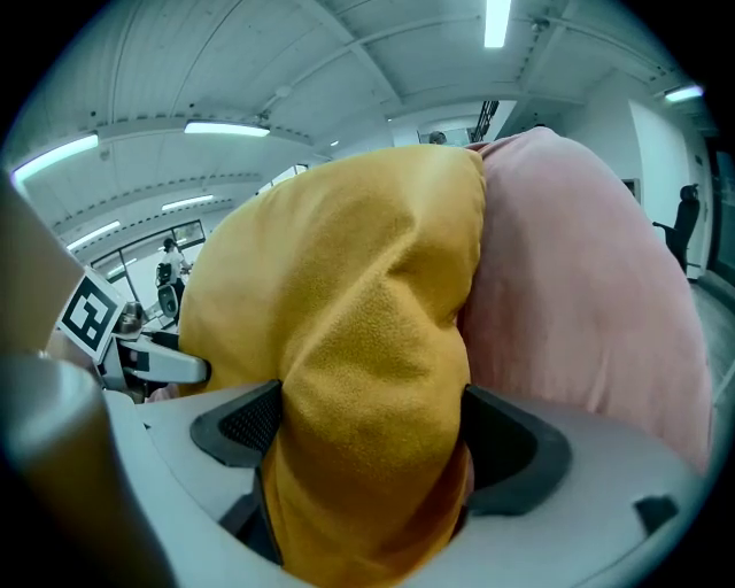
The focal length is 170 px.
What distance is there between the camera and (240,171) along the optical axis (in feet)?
9.209

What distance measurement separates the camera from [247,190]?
3604 millimetres

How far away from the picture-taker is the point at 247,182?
3163mm

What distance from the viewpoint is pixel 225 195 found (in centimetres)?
343.6

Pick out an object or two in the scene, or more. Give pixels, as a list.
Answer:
- orange cloth [355, 298]
